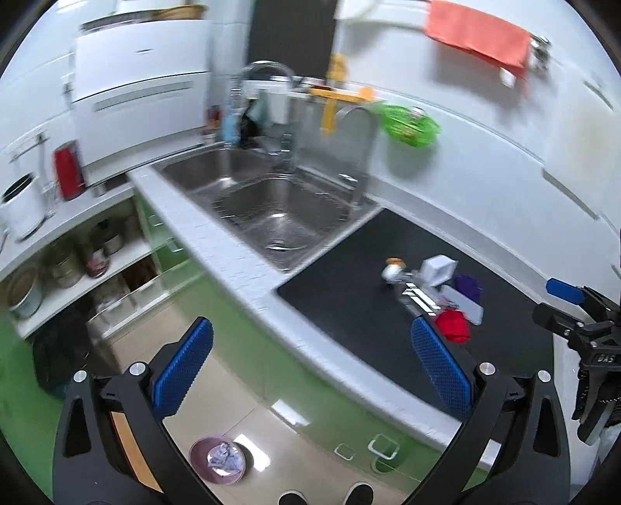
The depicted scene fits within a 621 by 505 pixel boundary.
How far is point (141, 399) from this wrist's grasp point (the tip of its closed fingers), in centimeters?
9.7

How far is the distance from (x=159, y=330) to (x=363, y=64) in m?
1.513

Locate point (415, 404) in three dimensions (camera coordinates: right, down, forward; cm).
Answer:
(14.9, 21.7, 26.4)

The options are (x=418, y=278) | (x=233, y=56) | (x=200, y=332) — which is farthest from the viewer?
(x=233, y=56)

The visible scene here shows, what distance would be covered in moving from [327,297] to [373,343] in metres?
0.111

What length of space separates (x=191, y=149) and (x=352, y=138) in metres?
0.686

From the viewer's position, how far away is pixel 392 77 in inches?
20.14

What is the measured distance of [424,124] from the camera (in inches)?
20.53

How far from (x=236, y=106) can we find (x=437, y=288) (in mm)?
729

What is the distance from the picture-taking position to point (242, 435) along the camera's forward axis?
77.9 centimetres

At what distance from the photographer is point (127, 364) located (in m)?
0.877

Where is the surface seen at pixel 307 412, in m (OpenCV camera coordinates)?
(-0.005, 0.440, 0.546)

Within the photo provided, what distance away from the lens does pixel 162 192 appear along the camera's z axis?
594mm

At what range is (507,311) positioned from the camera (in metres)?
0.411

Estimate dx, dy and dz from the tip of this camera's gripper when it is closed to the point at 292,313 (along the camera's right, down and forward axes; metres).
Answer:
(-0.028, 0.062, 0.235)

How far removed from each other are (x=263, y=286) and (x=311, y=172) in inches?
20.97

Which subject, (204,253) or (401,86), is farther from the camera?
(401,86)

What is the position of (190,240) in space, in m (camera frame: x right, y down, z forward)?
(-0.252, -0.023, 0.460)

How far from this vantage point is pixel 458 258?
538mm

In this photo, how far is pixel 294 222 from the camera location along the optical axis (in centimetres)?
78.9

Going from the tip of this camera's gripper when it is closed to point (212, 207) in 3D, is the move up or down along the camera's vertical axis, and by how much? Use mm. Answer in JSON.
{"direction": "up", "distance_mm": 148}

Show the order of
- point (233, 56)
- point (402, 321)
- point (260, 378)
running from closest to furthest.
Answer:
point (402, 321)
point (260, 378)
point (233, 56)

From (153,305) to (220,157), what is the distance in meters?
0.878

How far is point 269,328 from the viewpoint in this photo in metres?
0.351

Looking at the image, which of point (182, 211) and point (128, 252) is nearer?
point (182, 211)

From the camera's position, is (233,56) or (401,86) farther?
(233,56)

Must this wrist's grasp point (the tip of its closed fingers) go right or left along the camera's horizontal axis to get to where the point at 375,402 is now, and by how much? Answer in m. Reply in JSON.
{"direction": "right", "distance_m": 0.090}
